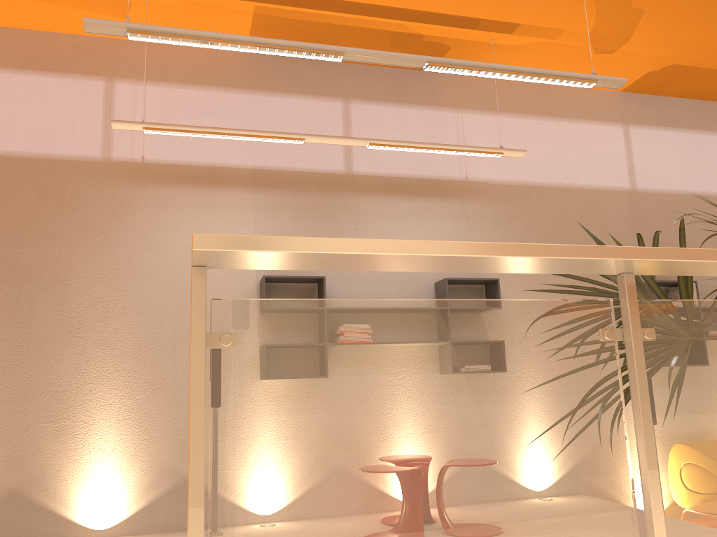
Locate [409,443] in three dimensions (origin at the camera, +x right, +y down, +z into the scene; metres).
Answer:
(0.11, 0.37, 1.31)

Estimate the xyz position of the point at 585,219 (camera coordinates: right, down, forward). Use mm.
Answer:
(2163, -465, 5929)

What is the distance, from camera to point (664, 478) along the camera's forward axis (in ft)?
4.75

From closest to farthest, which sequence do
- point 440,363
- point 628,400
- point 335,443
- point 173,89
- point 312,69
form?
point 335,443
point 440,363
point 628,400
point 173,89
point 312,69

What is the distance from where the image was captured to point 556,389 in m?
1.42

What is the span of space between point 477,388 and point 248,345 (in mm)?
512

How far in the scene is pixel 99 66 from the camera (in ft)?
16.4

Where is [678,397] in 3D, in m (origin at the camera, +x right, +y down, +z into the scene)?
(0.77, 0.31, 1.50)

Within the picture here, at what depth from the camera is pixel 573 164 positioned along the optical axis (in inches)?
237

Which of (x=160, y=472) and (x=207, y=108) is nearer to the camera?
(x=160, y=472)

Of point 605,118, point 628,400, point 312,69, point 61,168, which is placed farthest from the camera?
point 605,118

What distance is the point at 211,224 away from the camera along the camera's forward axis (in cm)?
499

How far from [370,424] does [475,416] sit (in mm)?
239

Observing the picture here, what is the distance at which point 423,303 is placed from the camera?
4.52 ft

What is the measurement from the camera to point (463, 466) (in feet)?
4.36

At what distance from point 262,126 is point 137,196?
1190 millimetres

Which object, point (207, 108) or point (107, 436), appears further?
point (207, 108)

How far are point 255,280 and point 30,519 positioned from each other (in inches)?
90.1

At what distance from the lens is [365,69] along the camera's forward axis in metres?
5.62

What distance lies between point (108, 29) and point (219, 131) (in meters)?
1.34

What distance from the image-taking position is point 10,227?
15.1 feet

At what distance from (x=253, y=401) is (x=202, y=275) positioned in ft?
0.88

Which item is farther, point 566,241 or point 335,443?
point 566,241
